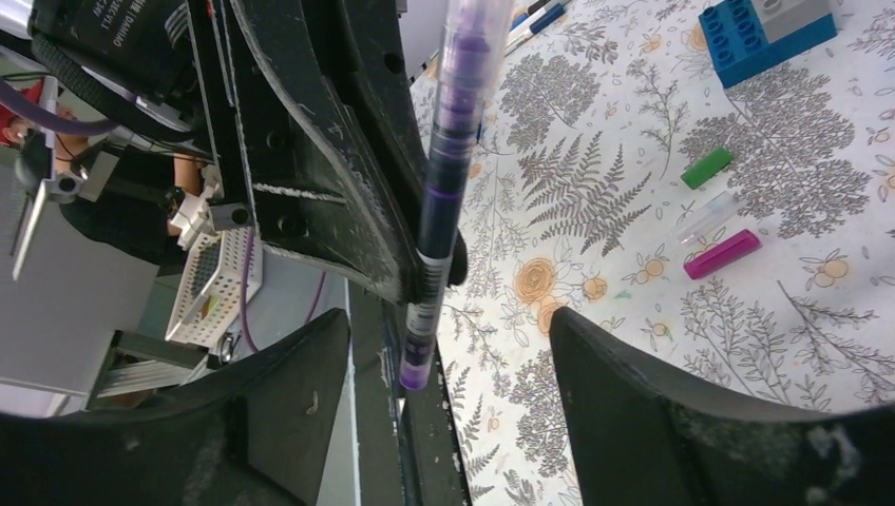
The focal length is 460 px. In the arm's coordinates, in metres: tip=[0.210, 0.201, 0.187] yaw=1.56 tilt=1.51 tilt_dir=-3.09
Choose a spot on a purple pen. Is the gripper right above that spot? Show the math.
Purple pen: pixel (476, 25)
Going straight down, the gripper lands at: (449, 314)
Gap right in the image ≈ 0.066 m
Gap up in the image ≈ 0.014 m
Image right, in the arm's axes = (cos(yaw), sin(yaw)) = (cos(1.56), sin(1.56)) = (0.011, 1.000)
Image up, in the arm's axes = (-sin(yaw), cos(yaw)) = (-1.000, 0.011)
Move = gap right × image right + gap up × image up = 0.066 × (0.011, 1.000) + 0.014 × (-1.000, 0.011) = (-0.013, 0.066) m
Target = tip + move = (0.210, 0.201) + (-0.013, 0.066) = (0.197, 0.267) m
Length of the move = √((-0.013)² + 0.066²) = 0.067 m
Lined up (within 0.02 m)? 0.067 ≥ 0.02, so no
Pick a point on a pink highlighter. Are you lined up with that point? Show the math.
Pink highlighter: pixel (744, 242)
Going straight down, the gripper lands at: (449, 314)
Gap right in the image ≈ 0.068 m
Gap up in the image ≈ 0.086 m
Image right, in the arm's axes = (cos(yaw), sin(yaw)) = (cos(1.56), sin(1.56)) = (0.011, 1.000)
Image up, in the arm's axes = (-sin(yaw), cos(yaw)) = (-1.000, 0.011)
Move = gap right × image right + gap up × image up = 0.068 × (0.011, 1.000) + 0.086 × (-1.000, 0.011) = (-0.085, 0.069) m
Target = tip + move = (0.210, 0.201) + (-0.085, 0.069) = (0.125, 0.270) m
Length of the move = √((-0.085)² + 0.069²) = 0.109 m
Lined up (within 0.02 m)? 0.109 ≥ 0.02, so no
